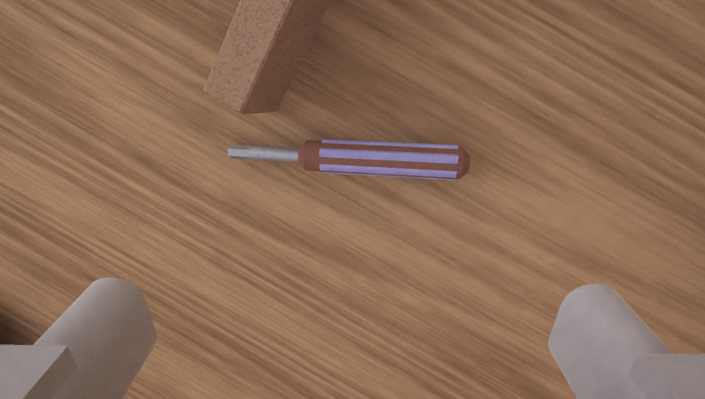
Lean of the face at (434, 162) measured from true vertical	83°
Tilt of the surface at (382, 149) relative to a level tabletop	53°
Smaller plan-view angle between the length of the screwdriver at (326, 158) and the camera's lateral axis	2°
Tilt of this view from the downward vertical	17°
